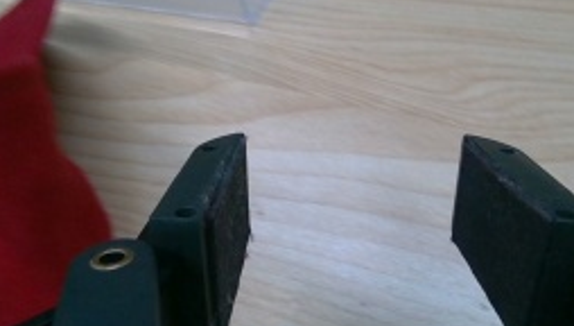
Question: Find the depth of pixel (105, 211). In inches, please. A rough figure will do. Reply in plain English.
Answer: The picture puts pixel (105, 211) at a depth of 7 in.

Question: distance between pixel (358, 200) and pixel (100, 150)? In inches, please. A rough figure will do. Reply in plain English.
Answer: The real-world distance between pixel (358, 200) and pixel (100, 150) is approximately 4 in.

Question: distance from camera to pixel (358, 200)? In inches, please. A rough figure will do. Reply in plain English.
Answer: Pixel (358, 200) lies at roughly 6 in from the camera.

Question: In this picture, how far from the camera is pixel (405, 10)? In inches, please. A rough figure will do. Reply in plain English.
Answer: The depth of pixel (405, 10) is 8 in.

